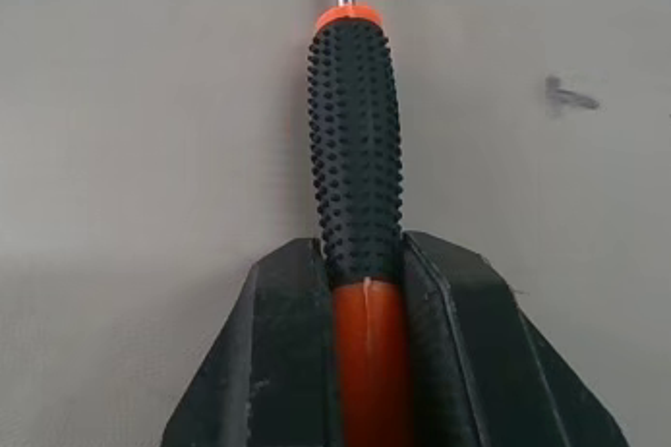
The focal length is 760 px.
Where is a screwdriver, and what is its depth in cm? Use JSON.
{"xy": [352, 95], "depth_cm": 10.5}
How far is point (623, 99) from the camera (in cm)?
11.8
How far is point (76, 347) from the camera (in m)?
0.100
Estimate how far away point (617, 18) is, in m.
0.127
